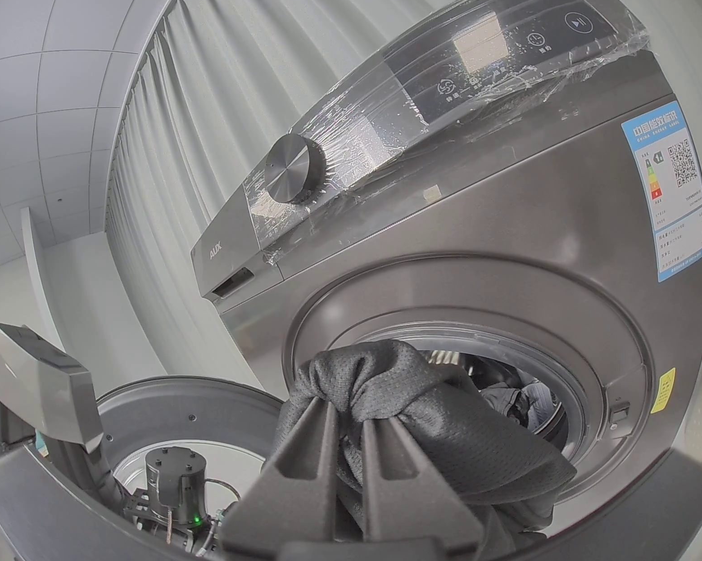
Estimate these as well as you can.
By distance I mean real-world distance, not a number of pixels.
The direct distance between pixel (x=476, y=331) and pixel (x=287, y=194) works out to 19.6 cm.
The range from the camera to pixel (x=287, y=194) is 18.4 cm.
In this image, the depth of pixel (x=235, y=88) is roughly 79.3 cm.
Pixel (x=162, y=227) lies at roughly 143.4 cm from the camera.
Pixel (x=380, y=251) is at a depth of 18.6 cm.
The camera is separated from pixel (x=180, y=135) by 100.7 cm.
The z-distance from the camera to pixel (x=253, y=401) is 29.9 cm.
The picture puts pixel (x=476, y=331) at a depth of 18.1 cm.
